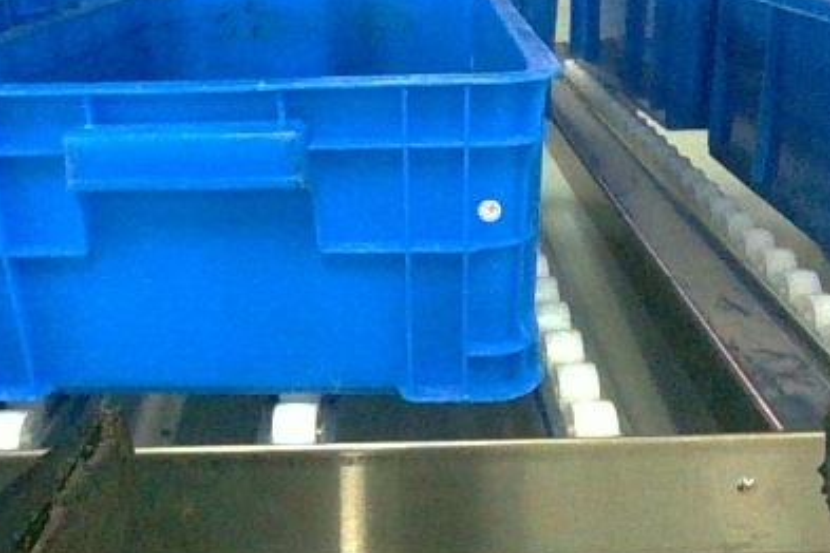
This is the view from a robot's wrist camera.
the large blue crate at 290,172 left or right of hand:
Left.
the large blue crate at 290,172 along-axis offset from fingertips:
24.3 centimeters.
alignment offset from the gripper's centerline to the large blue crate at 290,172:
Left 5.2 centimeters; down 8.1 centimeters.
